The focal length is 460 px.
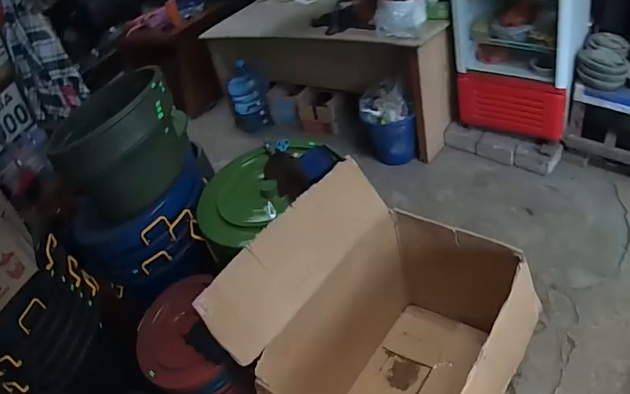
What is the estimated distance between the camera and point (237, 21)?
2.530m

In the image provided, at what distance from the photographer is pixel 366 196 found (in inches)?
52.42

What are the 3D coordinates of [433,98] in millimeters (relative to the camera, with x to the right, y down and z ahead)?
(545, -483, 2148)

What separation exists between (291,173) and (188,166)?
1.159ft

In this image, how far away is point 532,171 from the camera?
6.895 ft

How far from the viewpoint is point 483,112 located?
2150 mm

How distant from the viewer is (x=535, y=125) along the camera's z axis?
198.4 cm

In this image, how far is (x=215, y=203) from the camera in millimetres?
1427

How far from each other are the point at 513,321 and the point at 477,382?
222 millimetres

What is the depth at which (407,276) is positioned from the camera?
1.618 meters

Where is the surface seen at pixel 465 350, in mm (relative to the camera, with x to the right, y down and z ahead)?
(514, 535, 1480)

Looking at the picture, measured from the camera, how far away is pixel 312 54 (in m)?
2.406

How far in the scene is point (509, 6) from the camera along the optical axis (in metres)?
1.932

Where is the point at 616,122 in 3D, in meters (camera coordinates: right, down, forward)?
(1.532, -0.454, 2.031)

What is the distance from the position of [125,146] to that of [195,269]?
1.668 ft
